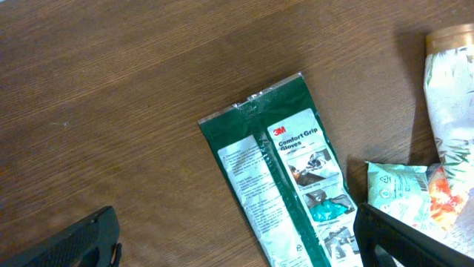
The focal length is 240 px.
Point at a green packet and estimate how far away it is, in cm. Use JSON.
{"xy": [270, 145], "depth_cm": 30.2}
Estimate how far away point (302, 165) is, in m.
0.299
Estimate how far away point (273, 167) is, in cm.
30.2
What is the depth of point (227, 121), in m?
0.308
